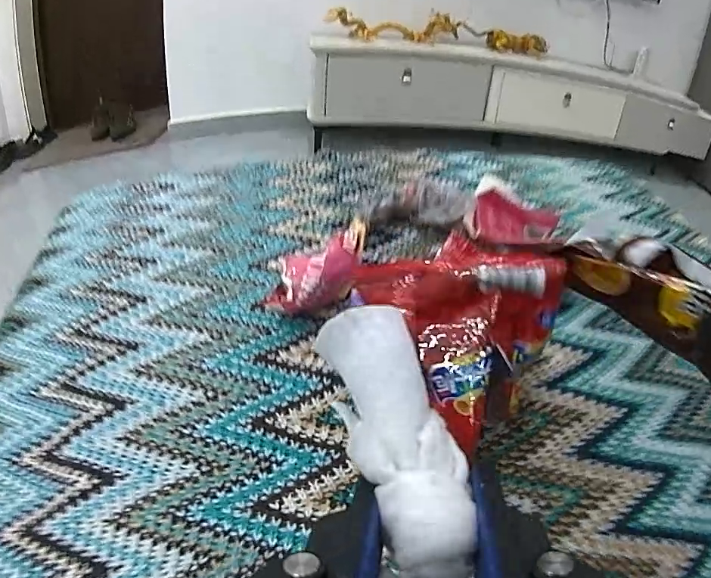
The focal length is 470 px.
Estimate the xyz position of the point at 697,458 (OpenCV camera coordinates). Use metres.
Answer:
(0.167, 0.080, 0.172)

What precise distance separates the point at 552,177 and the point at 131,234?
1.261ft

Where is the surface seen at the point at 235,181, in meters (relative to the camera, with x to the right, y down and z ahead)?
(-0.107, -0.095, 0.394)

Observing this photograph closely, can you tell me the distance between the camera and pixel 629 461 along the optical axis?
17.5 centimetres

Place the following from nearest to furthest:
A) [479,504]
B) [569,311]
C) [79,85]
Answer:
[479,504] → [569,311] → [79,85]

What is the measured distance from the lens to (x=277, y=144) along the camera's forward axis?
5.799 feet

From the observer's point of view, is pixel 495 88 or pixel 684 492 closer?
pixel 684 492

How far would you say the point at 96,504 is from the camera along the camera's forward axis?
6.41 inches

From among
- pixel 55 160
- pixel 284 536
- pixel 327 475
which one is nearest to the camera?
pixel 284 536

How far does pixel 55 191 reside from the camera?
1.60 metres

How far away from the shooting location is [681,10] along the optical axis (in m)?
1.53

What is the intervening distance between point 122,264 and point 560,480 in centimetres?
30.1

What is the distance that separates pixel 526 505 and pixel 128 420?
0.608ft

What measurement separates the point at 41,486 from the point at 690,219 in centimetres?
201.9

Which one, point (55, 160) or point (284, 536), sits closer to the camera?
point (284, 536)

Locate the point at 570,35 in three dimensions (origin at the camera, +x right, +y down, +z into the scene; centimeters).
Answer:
(87.2, -115.0, 166.2)

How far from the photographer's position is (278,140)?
1.80m

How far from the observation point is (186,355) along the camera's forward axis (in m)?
0.23

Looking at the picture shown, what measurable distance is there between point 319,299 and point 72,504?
6.35 inches

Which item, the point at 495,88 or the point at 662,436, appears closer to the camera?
the point at 662,436

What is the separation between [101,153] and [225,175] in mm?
1861

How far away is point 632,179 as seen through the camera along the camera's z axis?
446 millimetres

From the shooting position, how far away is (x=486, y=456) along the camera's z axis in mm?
183
